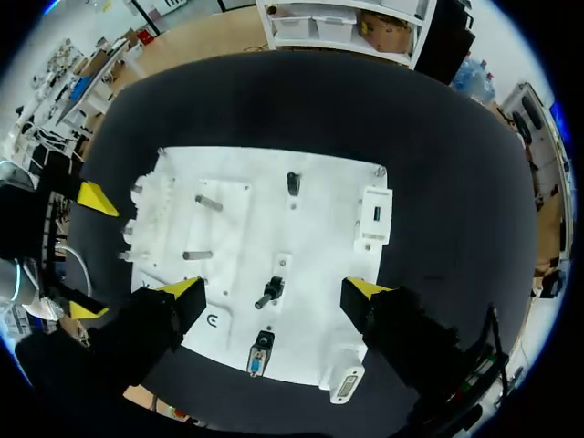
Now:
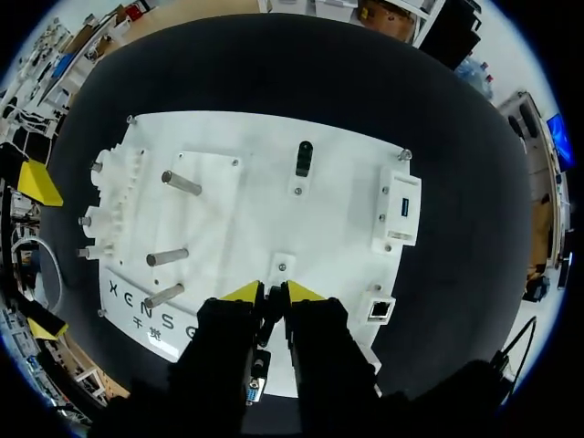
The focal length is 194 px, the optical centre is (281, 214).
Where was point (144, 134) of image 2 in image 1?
[174, 164]
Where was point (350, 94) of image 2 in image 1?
[335, 124]
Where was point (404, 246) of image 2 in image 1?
[383, 246]
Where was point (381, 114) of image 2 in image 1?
[362, 138]
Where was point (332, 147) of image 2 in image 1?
[319, 171]
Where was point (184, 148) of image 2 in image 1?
[207, 176]
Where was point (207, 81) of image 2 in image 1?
[221, 120]
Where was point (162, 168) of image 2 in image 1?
[192, 192]
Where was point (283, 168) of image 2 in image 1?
[282, 190]
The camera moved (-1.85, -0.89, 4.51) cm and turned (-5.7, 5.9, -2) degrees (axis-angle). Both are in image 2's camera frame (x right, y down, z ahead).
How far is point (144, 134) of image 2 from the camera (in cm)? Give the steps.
Same point in image 1: (174, 164)
Lens distortion: too large to triangulate
Estimated depth ≈ 14.8 cm
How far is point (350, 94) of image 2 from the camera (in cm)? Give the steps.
Same point in image 1: (335, 124)
Lens distortion: too large to triangulate
Estimated depth ≈ 14.5 cm
